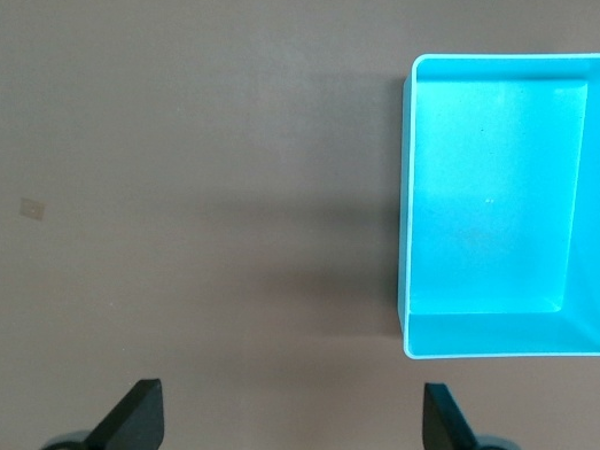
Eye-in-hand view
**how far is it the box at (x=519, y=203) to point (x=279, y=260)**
Roughly 30.9 cm.

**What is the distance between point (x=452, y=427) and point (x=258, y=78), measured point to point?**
Somewhere around 47.8 cm.

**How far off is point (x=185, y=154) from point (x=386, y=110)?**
Around 24.8 cm.

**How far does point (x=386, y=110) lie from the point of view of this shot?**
I'd say 52.6 cm.

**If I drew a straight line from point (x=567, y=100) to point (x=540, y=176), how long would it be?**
About 9.3 cm, straight-line.

